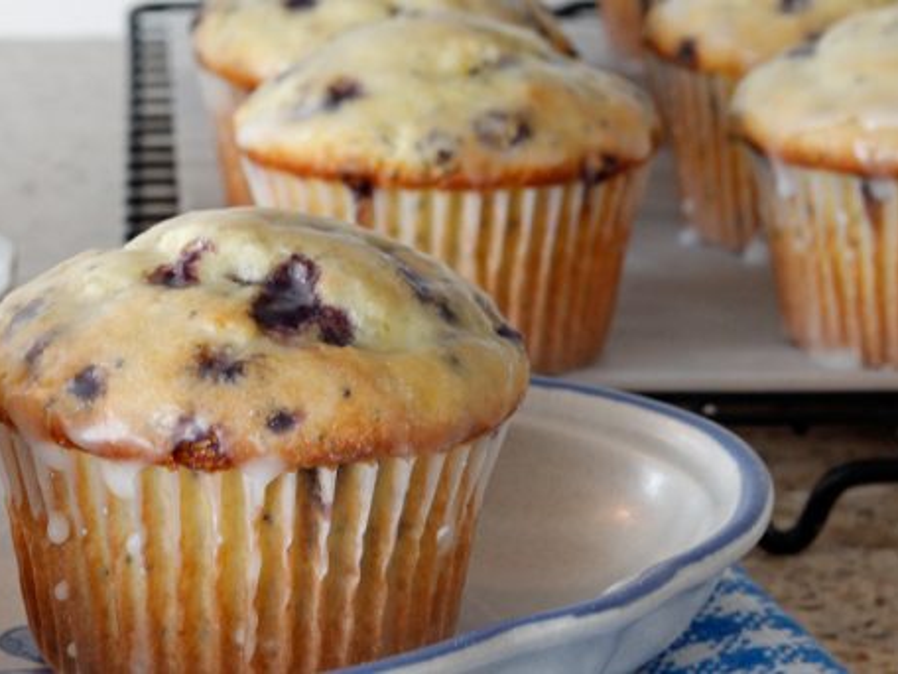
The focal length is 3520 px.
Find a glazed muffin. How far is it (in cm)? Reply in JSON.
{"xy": [465, 162], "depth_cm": 60.2}
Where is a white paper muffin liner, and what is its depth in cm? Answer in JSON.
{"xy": [501, 247], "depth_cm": 62.1}
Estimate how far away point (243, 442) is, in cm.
47.5
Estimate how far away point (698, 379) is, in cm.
60.6
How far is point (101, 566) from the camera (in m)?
0.50
